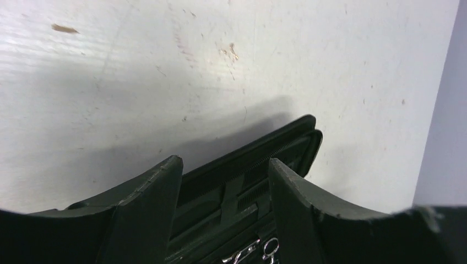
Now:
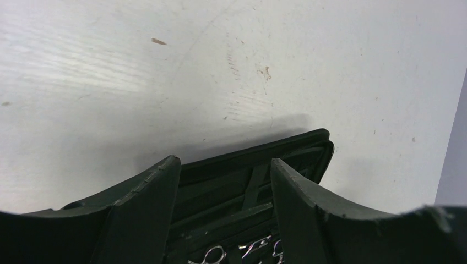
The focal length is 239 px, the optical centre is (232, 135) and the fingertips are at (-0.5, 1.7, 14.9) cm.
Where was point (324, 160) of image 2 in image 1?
[311, 151]
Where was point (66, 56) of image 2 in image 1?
out of view
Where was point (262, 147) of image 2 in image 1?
[245, 149]
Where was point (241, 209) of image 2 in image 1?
[220, 222]
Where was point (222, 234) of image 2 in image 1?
[204, 251]
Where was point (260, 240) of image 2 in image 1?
[247, 246]
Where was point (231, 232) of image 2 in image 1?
[213, 246]
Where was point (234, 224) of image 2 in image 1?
[216, 237]
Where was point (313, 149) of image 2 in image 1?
[299, 141]
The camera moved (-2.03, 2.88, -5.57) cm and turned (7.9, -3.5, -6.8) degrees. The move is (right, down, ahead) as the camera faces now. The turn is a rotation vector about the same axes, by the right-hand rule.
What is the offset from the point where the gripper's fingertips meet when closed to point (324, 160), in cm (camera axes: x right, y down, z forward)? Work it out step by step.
In image 1: (311, 151)
Lens distortion: small
With the camera's turn undone = (311, 151) rotated by (-7.9, 3.5, 6.8) degrees = (325, 196)
Shift in y = 196 - 160 = 36 px
Pixels from centre = 196 - 135 = 61 px
Depth = (focal length × move down - pixels from centre × move ahead) / shift = (239 × 2.88 - 61 × (-5.57)) / 36 = (688.32 - (-339.77)) / 36 = 1028.09 / 36 = 28.6 cm
Right of the camera = (x - centre x) × depth / focal length = (324 - 232) × 28.6 / 239 = 11.0 cm
Down from the camera = (y - centre y) × depth / focal length = (160 - 135) × 28.6 / 239 = 3.0 cm
Offset = (right, down, depth) - fingertips = (11.0, 3.0, 28.6) - (-0.5, 1.7, 14.9) = (11.5, 1.3, 13.7) cm
Is that point where the fingertips would close? no
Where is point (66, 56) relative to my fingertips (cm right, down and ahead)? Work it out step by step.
In image 1: out of view, so can't triangulate
Depth ≈ 18.4 cm
Right of the camera ≈ -13.0 cm
Down from the camera ≈ -6.2 cm
Offset = (right, down, depth) - fingertips = (-13.0, -6.2, 18.4) - (-0.5, 1.7, 14.9) = (-12.5, -7.9, 3.5) cm
Is that point where the fingertips would close? no
